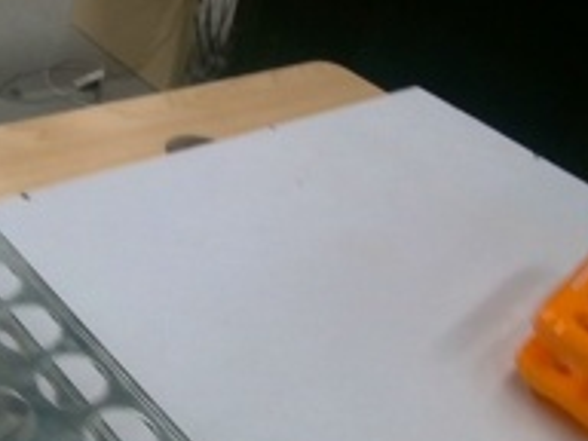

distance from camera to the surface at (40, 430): 16.2 cm.
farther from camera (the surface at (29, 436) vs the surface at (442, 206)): The surface at (442, 206).
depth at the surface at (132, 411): 17.5 cm.
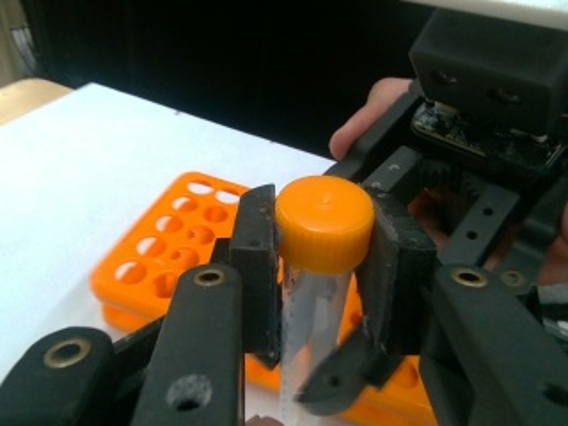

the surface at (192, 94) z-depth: 119.8 cm.
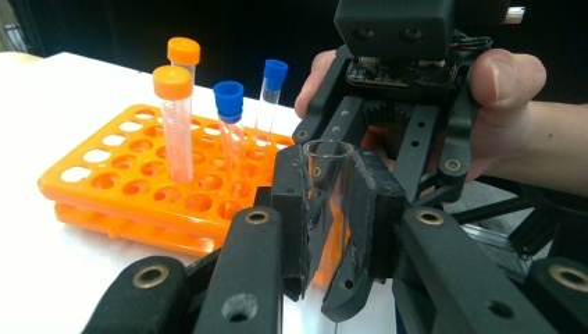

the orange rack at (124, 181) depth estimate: 20.9 cm.
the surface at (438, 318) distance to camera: 5.4 cm.
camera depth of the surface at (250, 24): 95.9 cm.
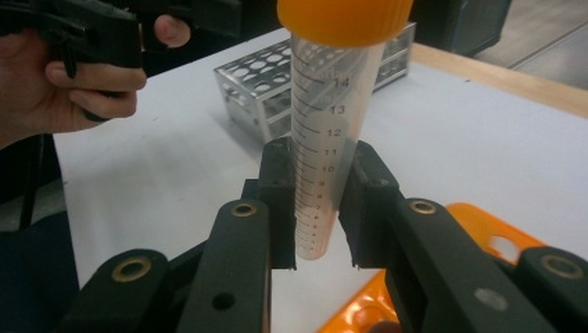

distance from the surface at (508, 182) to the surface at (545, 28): 254.5 cm.
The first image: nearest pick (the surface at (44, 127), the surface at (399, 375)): The surface at (399, 375).
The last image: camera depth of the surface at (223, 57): 56.4 cm.
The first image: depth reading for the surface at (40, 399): 17.0 cm.
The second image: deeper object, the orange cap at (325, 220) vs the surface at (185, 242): The surface at (185, 242).
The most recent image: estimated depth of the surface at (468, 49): 166.5 cm.
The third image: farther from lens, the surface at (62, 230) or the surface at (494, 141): The surface at (62, 230).
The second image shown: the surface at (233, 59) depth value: 107.2 cm.
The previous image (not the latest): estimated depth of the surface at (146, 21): 108.2 cm.
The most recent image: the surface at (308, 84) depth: 6.3 cm.
